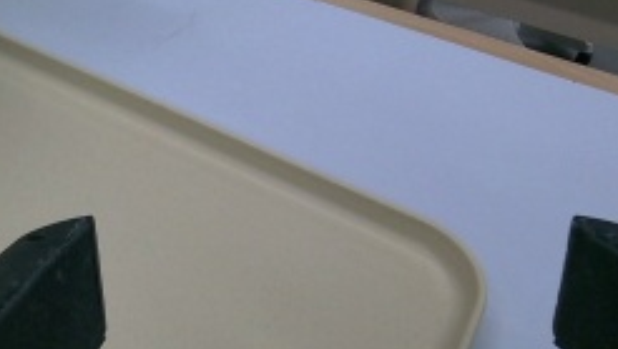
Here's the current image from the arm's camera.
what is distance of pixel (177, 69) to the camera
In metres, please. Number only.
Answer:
0.324
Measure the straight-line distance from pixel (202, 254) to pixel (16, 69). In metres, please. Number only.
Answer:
0.173
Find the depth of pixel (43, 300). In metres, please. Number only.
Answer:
0.074
